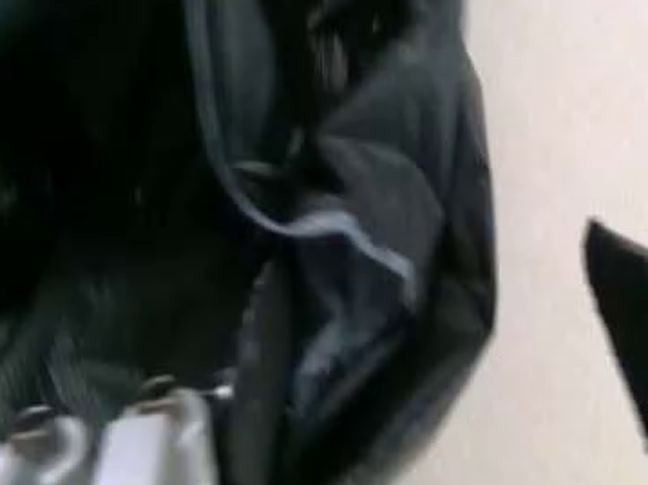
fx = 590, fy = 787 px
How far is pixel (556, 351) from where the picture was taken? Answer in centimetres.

I'd estimate 27.1 cm.

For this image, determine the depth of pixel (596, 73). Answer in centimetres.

The camera is 25.7 cm from pixel (596, 73).

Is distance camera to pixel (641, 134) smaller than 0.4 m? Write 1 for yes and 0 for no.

1

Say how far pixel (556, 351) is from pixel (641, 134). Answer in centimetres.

About 8.6 cm.

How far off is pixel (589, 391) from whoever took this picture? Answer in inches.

It's roughly 10.8 in from the lens.

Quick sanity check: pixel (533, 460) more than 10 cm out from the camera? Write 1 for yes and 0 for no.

1

